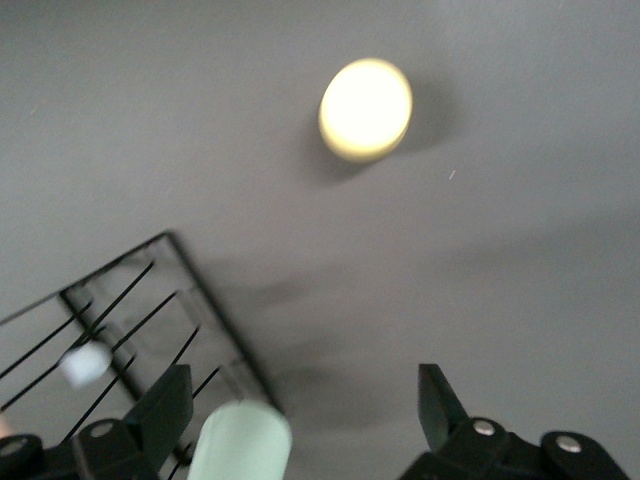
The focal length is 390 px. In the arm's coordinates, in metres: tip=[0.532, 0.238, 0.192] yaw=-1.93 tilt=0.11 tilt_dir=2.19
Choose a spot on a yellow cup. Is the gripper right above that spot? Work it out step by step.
Yellow cup: pixel (367, 109)
Where the gripper would land: (321, 261)
Offset right in the image ≈ 0.036 m
Offset up in the image ≈ 0.123 m
Image right, in the arm's axes = (cos(yaw), sin(yaw)) = (cos(-1.93), sin(-1.93)) = (-0.352, -0.936)
Image up, in the arm's axes = (-sin(yaw), cos(yaw)) = (0.936, -0.352)
Move = offset right * image right + offset up * image up = 0.036 * (-0.352, -0.936) + 0.123 * (0.936, -0.352) = (0.102, -0.077) m
New position = tip + move = (0.532, 0.238) + (0.102, -0.077) = (0.634, 0.161) m
Distance to move = sqrt(0.102^2 + (-0.077)^2) = 0.128 m
Lined up (within 0.02 m)? 0.128 >= 0.02, so no
